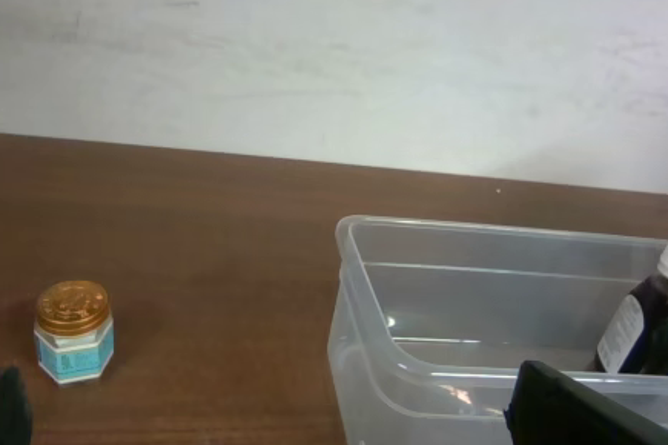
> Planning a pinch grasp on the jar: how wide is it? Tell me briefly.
The jar is roughly 4.2 centimeters across.
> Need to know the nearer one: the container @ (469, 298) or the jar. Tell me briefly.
Comparing the container @ (469, 298) with the jar, the nearer to the camera is the jar.
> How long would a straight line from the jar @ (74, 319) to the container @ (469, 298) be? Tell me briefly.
The jar @ (74, 319) and the container @ (469, 298) are 25.8 centimeters apart.
